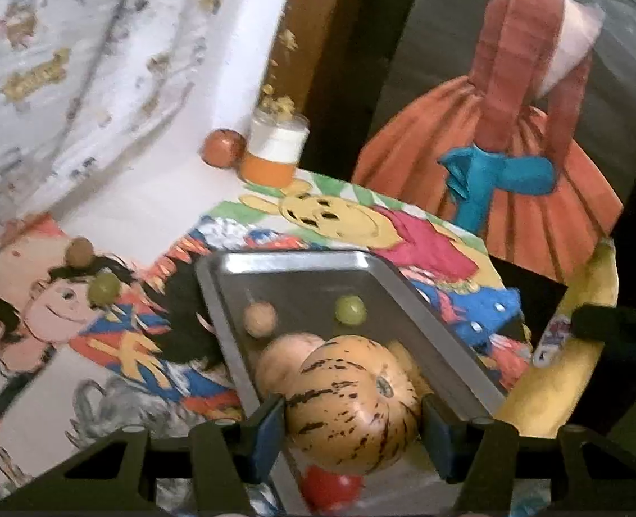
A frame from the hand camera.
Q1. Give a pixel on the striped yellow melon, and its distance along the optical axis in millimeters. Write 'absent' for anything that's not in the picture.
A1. column 351, row 405, 117 millimetres

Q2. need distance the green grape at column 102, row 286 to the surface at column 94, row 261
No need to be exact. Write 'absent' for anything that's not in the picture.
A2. About 62 millimetres.

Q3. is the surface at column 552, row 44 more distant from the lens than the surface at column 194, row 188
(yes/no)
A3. Yes.

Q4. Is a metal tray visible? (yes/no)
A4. Yes.

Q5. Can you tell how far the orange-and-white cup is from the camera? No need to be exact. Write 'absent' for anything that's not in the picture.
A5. About 566 millimetres.

